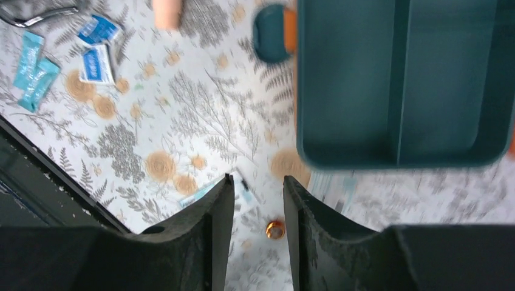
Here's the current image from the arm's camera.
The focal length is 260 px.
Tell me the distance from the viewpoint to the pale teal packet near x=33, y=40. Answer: Approximately 0.328 m.
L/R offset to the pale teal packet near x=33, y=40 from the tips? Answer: Left 0.285 m.
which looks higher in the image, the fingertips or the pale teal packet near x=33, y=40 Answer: The pale teal packet near x=33, y=40.
